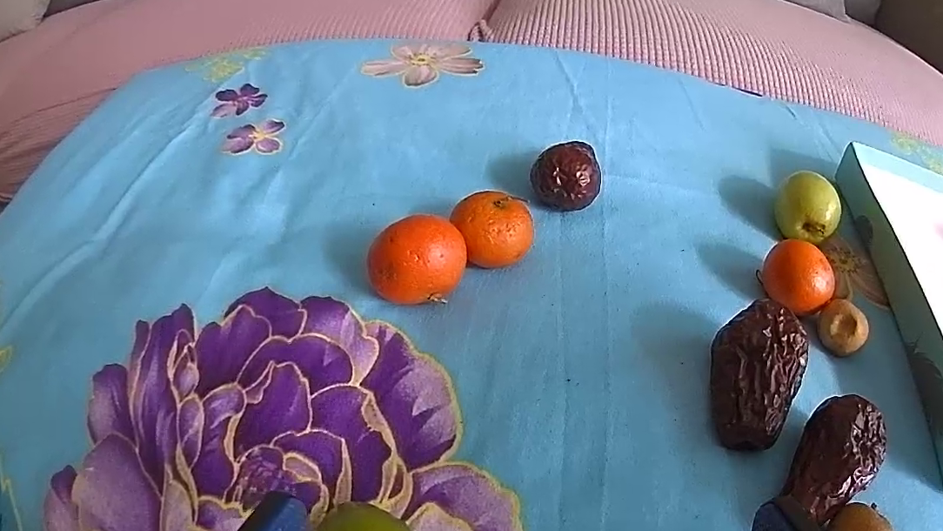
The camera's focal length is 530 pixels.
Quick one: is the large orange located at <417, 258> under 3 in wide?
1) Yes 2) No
1

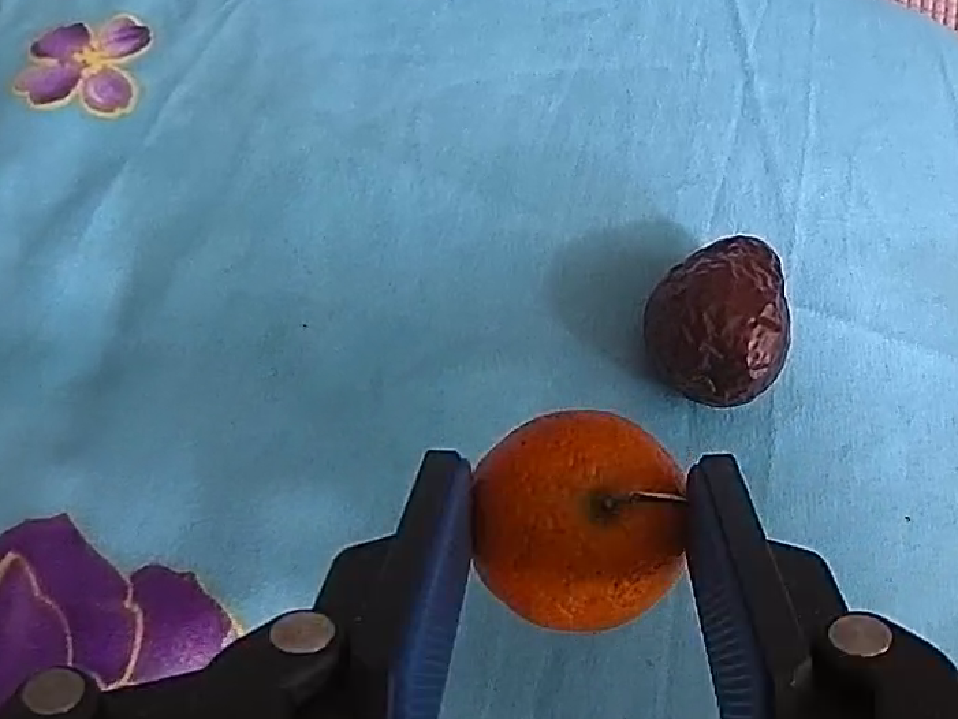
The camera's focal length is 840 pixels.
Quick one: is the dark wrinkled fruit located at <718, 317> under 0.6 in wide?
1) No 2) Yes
1

